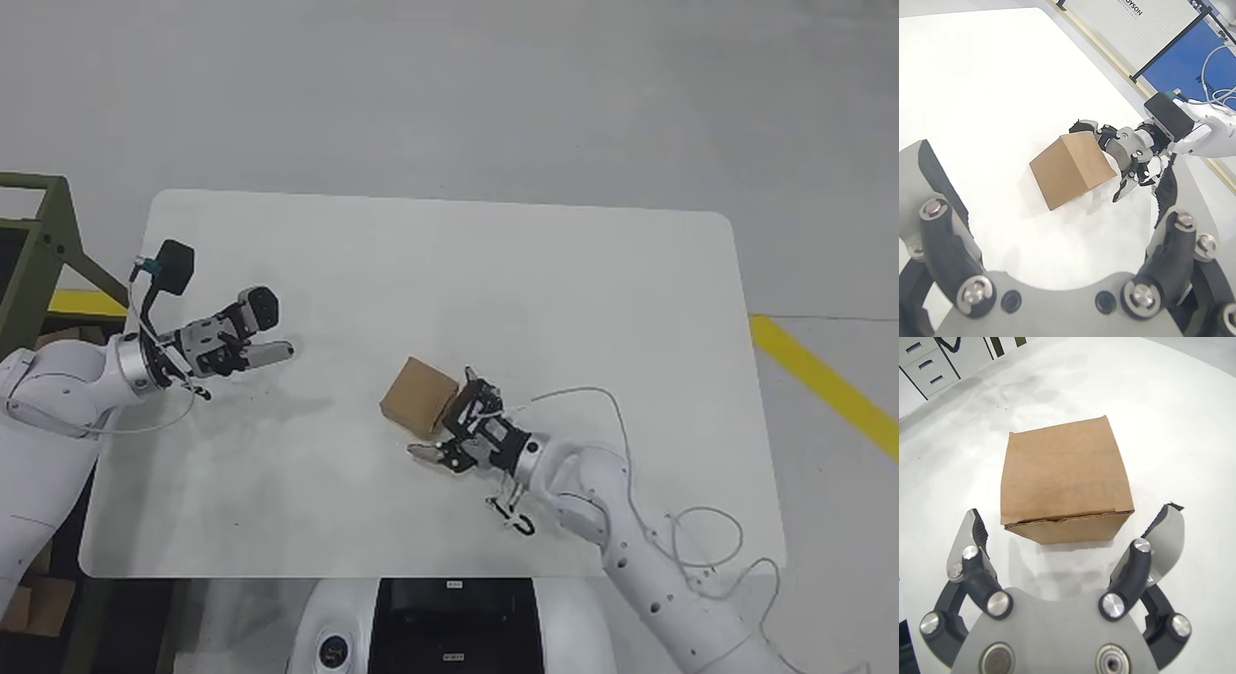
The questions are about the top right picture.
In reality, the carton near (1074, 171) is 10.5 cm wide.
